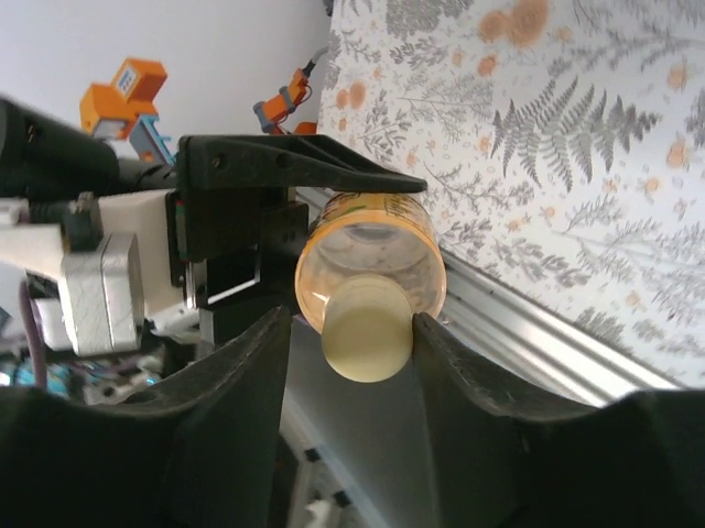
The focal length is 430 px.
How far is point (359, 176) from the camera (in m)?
0.225
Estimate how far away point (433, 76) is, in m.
0.523
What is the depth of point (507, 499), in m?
0.063
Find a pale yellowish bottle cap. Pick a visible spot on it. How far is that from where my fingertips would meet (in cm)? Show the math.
Where the fingertips would meet: at (349, 318), depth ≈ 14.9 cm
Pale yellowish bottle cap: at (368, 328), depth ≈ 13.6 cm
Ahead = object depth - fingertip depth = 13.6 - 14.9 = -1.3 cm
Right of the fingertips ≈ 0.6 cm
Down from the fingertips ≈ 0.2 cm
Distance = sqrt(ahead^2 + right^2 + down^2) = sqrt((-1.3)^2 + 0.6^2 + 0.2^2) = 1.4 cm
